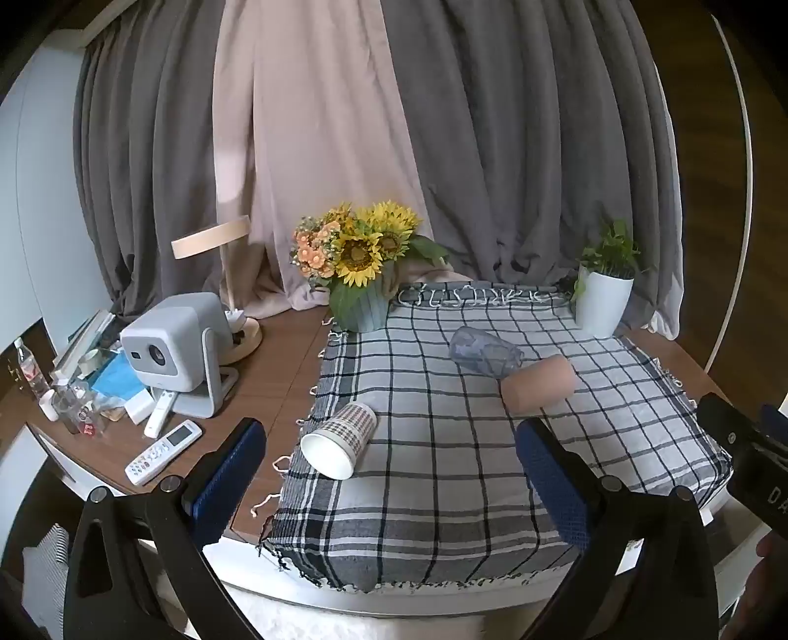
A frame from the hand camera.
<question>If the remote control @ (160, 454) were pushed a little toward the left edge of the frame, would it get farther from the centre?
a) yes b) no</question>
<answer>a</answer>
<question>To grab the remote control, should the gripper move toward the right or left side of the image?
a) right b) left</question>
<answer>b</answer>
